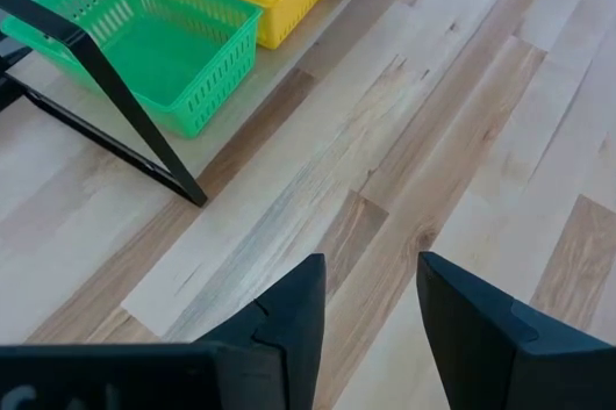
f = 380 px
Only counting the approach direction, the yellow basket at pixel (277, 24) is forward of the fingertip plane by 0.25 m.
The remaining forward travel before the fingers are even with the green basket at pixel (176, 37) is 0.29 m.
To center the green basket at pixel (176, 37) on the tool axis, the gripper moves 0.16 m left and 0.08 m up.
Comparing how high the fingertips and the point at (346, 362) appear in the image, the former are higher.
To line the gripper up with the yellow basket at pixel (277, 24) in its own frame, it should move 0.06 m left and 0.09 m up.
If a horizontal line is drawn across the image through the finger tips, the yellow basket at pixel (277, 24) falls above it.
